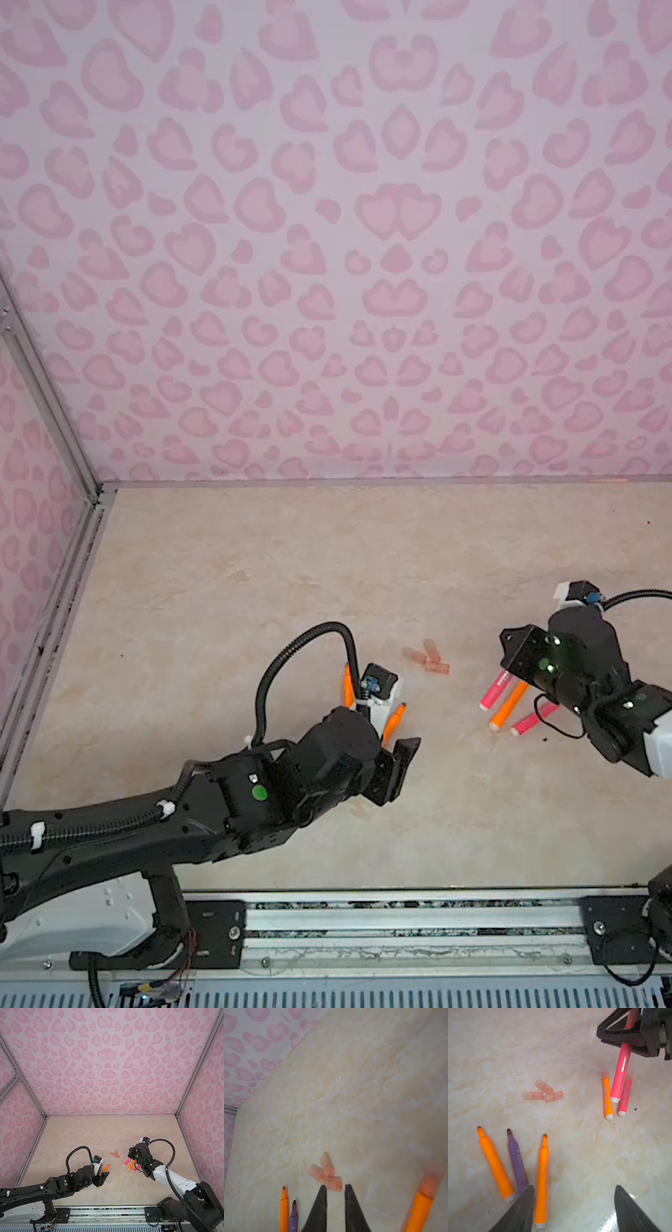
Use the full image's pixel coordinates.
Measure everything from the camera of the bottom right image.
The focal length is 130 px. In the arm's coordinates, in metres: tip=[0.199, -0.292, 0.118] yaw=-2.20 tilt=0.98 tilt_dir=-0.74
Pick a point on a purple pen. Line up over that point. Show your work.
Purple pen: at (517, 1163)
Going straight down, the gripper lands at: (560, 1194)
Gap right in the image ~ -0.066 m
Gap up in the image ~ 0.037 m
Image right, in the arm's axes = (cos(yaw), sin(yaw)) = (cos(-2.20), sin(-2.20)) = (-0.589, -0.808)
Image up, in the arm's axes = (-sin(yaw), cos(yaw)) = (0.808, -0.589)
Move = gap right * image right + gap up * image up = -0.066 * (-0.589, -0.808) + 0.037 * (0.808, -0.589) = (0.069, 0.032) m
New position = tip + move = (0.199, -0.292) + (0.069, 0.032) = (0.268, -0.260) m
Length of the move = sqrt(0.069**2 + 0.032**2) = 0.076 m
Lined up already (within 0.02 m)? 0.076 >= 0.02, so no
